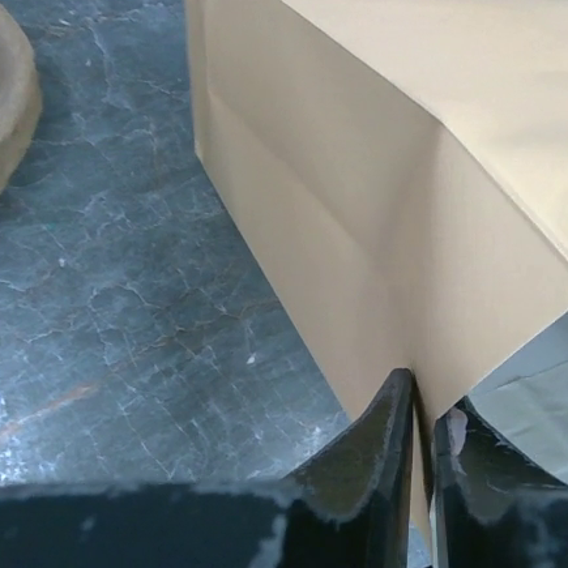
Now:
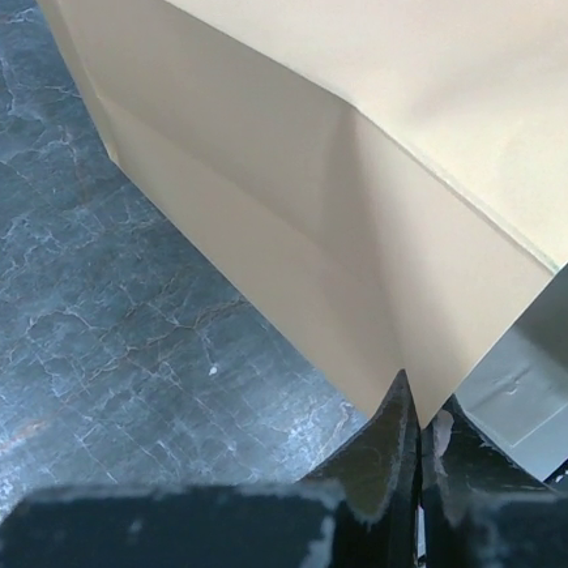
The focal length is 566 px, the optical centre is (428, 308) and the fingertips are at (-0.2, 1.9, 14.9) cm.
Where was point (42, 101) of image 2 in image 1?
[133, 92]
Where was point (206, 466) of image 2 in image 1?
[233, 451]
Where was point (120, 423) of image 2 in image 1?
[160, 398]
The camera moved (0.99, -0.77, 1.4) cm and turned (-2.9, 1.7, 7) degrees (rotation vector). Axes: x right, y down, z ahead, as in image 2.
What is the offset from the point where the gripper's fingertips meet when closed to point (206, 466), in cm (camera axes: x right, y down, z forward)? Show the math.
Match in image 1: (233, 451)
Lens distortion: small
Without the rotation = (233, 451) rotated by (2.9, -1.7, -7) degrees = (234, 446)
Disparity in x = 234 − 206 = 28 px
Pixels from centre = 234 − 428 = -194 px
Depth = (focal length × move right − pixels from centre × move ahead) / disparity = (566 × 0.99 − (-194) × 1.4) / 28 = (560.34 − (-271.6)) / 28 = 831.94 / 28 = 29.7 cm
Right of the camera = (x − centre x) × depth / focal length = (206 − 428) × 29.7 / 566 = -11.6 cm
Down from the camera = (y − centre y) × depth / focal length = (466 − 308) × 29.7 / 566 = 8.3 cm
From the fingertips = (right, down, depth) − fingertips = (-11.6, 8.3, 29.7) − (-0.2, 1.9, 14.9) = (-11.4, 6.4, 14.8) cm
Between the fingers? no
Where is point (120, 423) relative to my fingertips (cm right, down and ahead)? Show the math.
Match in image 1: (160, 398)
Lens distortion: small
Without the rotation = (160, 398) rotated by (2.9, -1.7, -7) degrees = (153, 403)
Disparity in x = 153 − 120 = 33 px
Pixels from centre = 153 − 428 = -275 px
Depth = (focal length × move right − pixels from centre × move ahead) / disparity = (566 × 0.99 − (-275) × 1.4) / 33 = (560.34 − (-385)) / 33 = 945.34 / 33 = 28.6 cm
Right of the camera ≈ -15.7 cm
Down from the camera ≈ 5.9 cm
From the fingertips = (right, down, depth) − fingertips = (-15.7, 5.9, 28.6) − (-0.2, 1.9, 14.9) = (-15.5, 4.0, 13.7) cm
Between the fingers? no
